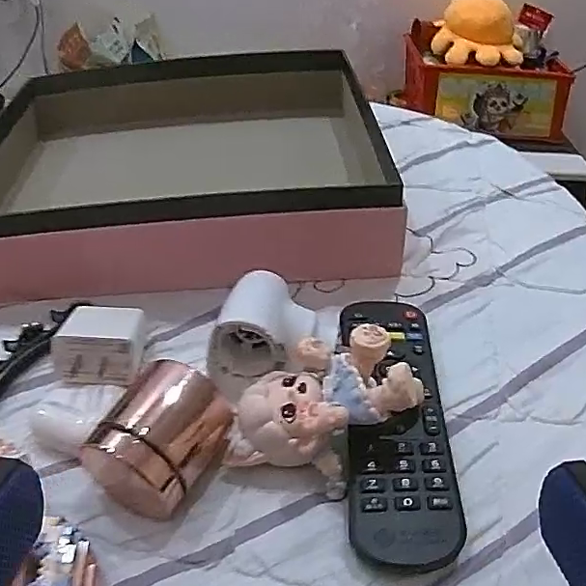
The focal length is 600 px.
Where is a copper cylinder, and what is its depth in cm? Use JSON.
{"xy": [161, 435], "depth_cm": 22.2}
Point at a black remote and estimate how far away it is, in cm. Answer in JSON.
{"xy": [403, 488], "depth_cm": 22.2}
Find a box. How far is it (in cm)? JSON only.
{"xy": [178, 174], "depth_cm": 43.3}
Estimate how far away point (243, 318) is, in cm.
25.5
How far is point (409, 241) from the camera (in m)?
0.366
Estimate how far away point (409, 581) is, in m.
0.204
